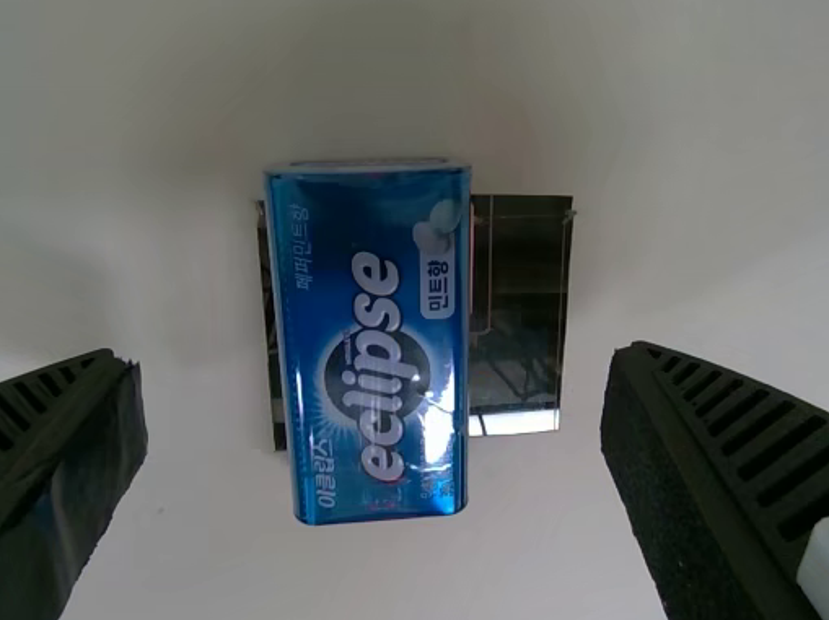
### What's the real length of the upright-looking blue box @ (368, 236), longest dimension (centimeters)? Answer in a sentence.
Tip to tip, the upright-looking blue box @ (368, 236) measures about 7.5 cm.

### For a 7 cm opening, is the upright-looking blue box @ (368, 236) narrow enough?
yes

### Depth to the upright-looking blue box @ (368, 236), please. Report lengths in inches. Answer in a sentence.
Measured from the camera, the upright-looking blue box @ (368, 236) is 4.7 in away.

